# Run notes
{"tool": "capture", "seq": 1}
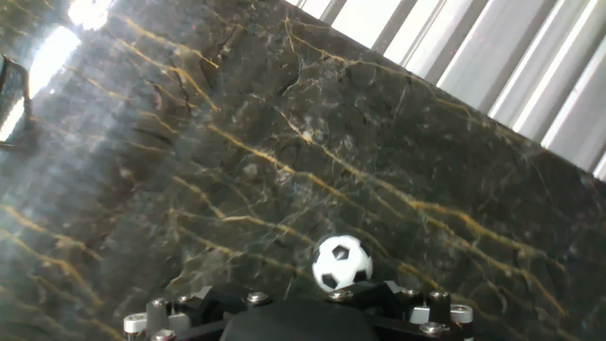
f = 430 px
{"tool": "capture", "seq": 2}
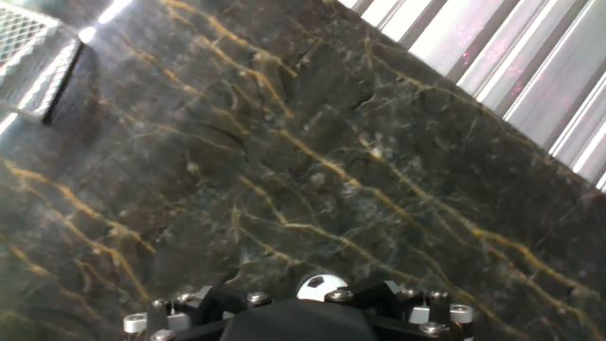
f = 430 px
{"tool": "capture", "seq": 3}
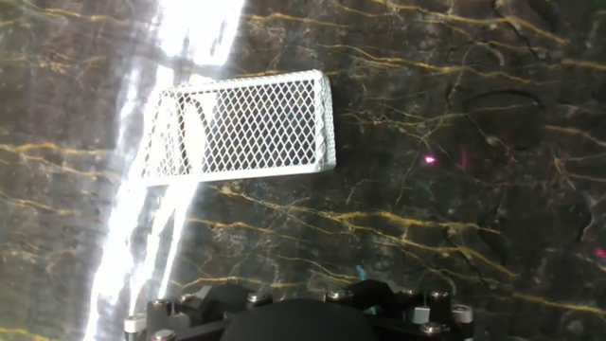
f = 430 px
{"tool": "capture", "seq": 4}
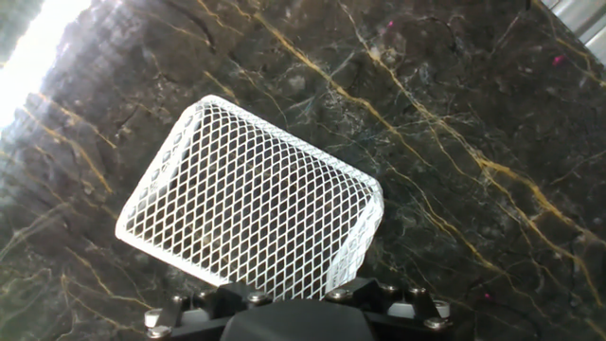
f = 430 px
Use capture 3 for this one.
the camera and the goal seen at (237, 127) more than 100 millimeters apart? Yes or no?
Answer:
yes
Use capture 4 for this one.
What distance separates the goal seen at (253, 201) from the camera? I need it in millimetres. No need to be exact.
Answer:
I'd say 245 millimeters.
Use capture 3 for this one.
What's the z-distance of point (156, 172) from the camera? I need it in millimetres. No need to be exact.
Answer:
The camera is 264 millimeters from point (156, 172).
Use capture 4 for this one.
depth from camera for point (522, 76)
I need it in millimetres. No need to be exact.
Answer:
It's roughly 217 millimeters from the lens.
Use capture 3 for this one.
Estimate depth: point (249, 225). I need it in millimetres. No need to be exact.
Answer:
Roughly 300 millimeters.
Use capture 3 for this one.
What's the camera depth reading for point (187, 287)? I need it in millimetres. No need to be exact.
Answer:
I'd say 308 millimeters.
